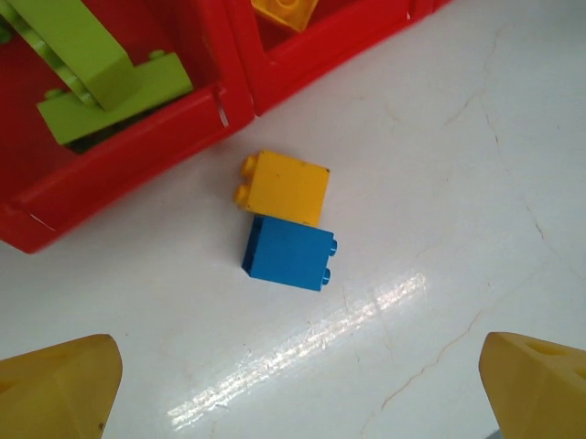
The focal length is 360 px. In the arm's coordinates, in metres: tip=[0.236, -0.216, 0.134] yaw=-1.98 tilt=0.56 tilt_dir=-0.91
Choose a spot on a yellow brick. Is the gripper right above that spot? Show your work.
Yellow brick: pixel (284, 187)
Where the gripper would land: (239, 287)
Gap right in the picture ≈ 0.018 m
Gap up in the picture ≈ 0.054 m
Picture right, in the arm's axes = (cos(yaw), sin(yaw)) = (cos(-1.98), sin(-1.98)) = (-0.398, -0.917)
Picture up, in the arm's axes = (-sin(yaw), cos(yaw)) = (0.917, -0.398)
Move = gap right * picture right + gap up * picture up = 0.018 * (-0.398, -0.917) + 0.054 * (0.917, -0.398) = (0.042, -0.038) m
Goal = tip + move = (0.236, -0.216) + (0.042, -0.038) = (0.278, -0.254) m
Distance to move = sqrt(0.042^2 + (-0.038)^2) = 0.057 m
Lined up (within 0.02 m)? 0.057 >= 0.02, so no
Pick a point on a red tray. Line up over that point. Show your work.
Red tray: pixel (137, 148)
Where the gripper would land: (239, 287)
Gap right in the picture ≈ -0.049 m
Gap up in the picture ≈ 0.068 m
Picture right, in the arm's axes = (cos(yaw), sin(yaw)) = (cos(-1.98), sin(-1.98)) = (-0.398, -0.917)
Picture up, in the arm's axes = (-sin(yaw), cos(yaw)) = (0.917, -0.398)
Move = gap right * picture right + gap up * picture up = -0.049 * (-0.398, -0.917) + 0.068 * (0.917, -0.398) = (0.082, 0.018) m
Goal = tip + move = (0.236, -0.216) + (0.082, 0.018) = (0.318, -0.198) m
Distance to move = sqrt(0.082^2 + 0.018^2) = 0.084 m
Already lined up (within 0.02 m)? 0.084 >= 0.02, so no
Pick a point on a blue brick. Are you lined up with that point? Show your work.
Blue brick: pixel (288, 254)
Where the gripper would land: (239, 287)
Gap right in the picture ≈ 0.021 m
Gap up in the picture ≈ 0.020 m
Picture right, in the arm's axes = (cos(yaw), sin(yaw)) = (cos(-1.98), sin(-1.98)) = (-0.398, -0.917)
Picture up, in the arm's axes = (-sin(yaw), cos(yaw)) = (0.917, -0.398)
Move = gap right * picture right + gap up * picture up = 0.021 * (-0.398, -0.917) + 0.020 * (0.917, -0.398) = (0.010, -0.027) m
Goal = tip + move = (0.236, -0.216) + (0.010, -0.027) = (0.246, -0.243) m
Distance to move = sqrt(0.010^2 + (-0.027)^2) = 0.029 m
Lined up (within 0.02 m)? 0.029 >= 0.02, so no
